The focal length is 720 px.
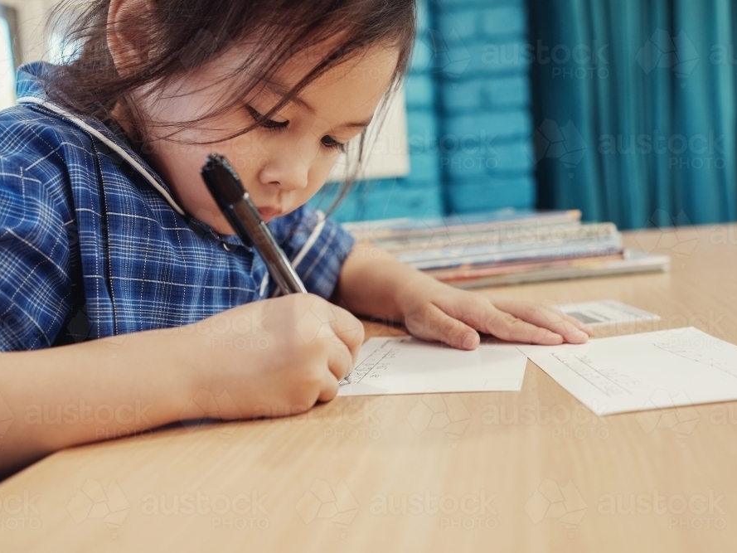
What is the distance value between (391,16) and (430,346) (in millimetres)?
311

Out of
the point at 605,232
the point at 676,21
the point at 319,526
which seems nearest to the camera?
the point at 319,526

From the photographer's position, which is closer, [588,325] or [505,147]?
[588,325]

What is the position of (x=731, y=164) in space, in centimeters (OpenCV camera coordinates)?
(101, -31, 197)

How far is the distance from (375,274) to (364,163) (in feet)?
1.59

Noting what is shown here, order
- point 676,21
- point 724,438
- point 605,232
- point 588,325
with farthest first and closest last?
1. point 676,21
2. point 605,232
3. point 588,325
4. point 724,438

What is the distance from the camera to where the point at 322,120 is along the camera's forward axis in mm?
623

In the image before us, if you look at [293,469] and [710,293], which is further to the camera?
[710,293]

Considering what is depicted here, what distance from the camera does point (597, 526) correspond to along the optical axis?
262 mm

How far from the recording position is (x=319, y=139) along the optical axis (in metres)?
0.65

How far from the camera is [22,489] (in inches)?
13.5

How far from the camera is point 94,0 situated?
688mm

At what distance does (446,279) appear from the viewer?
906 millimetres

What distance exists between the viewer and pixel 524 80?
1966 mm

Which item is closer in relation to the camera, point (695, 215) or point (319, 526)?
point (319, 526)

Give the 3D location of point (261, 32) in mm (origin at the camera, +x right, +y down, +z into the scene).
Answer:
(-89, -202, 598)

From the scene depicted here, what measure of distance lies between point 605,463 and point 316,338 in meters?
0.20

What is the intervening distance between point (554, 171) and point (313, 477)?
1920 mm

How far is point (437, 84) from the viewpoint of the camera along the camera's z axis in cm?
202

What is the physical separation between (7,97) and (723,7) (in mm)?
1871

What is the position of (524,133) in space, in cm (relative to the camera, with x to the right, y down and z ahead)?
(43, -40, 199)

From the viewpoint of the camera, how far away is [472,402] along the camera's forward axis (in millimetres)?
436

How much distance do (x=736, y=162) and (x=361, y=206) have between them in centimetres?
106
